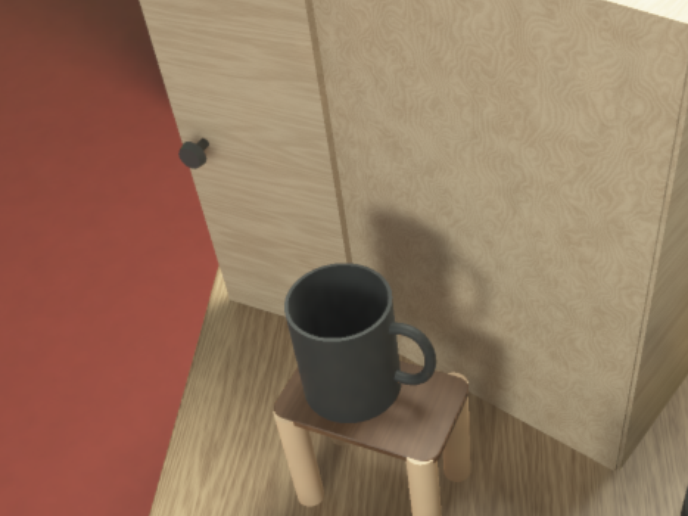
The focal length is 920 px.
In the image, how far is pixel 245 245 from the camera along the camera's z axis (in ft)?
3.30

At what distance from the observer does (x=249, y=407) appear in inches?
38.45

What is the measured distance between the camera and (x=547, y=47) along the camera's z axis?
24.63 inches

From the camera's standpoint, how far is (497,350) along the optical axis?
2.875 feet

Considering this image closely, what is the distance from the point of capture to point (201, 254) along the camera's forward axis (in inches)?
89.37

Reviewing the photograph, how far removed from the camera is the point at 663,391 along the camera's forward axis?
2.874 ft
